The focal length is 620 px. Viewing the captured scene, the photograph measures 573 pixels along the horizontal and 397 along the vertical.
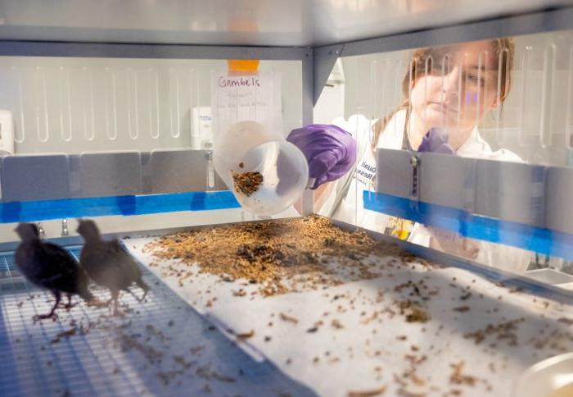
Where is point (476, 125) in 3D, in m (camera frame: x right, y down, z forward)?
(0.38, -0.15, 1.25)

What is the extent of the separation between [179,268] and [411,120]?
60cm

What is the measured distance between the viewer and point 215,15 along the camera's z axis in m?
1.12

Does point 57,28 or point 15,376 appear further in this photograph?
point 57,28

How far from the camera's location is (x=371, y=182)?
4.90ft

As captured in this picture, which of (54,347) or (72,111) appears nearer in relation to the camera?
(54,347)

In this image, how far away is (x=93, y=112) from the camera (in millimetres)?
1451

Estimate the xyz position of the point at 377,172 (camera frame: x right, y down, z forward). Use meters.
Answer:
(0.21, -0.06, 1.45)

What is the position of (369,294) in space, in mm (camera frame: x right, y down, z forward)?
(128, 149, 965)

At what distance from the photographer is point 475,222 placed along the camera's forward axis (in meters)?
1.16

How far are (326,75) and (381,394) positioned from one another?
1099mm

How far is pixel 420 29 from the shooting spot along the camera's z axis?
1282 mm

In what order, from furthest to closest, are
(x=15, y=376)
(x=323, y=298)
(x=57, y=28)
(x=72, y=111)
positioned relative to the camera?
1. (x=72, y=111)
2. (x=57, y=28)
3. (x=323, y=298)
4. (x=15, y=376)

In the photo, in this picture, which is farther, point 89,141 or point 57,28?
point 89,141

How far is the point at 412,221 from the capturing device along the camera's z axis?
1.34 metres

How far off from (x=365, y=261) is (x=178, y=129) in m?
0.61

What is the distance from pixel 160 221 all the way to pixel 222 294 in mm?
519

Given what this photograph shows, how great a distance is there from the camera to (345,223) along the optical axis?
1.53 metres

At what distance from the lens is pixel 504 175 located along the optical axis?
111cm

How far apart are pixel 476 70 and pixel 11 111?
3.22ft

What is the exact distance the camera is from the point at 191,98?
1.53 meters

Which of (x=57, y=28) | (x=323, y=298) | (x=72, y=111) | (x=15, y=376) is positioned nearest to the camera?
(x=15, y=376)

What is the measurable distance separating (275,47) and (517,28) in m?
0.66
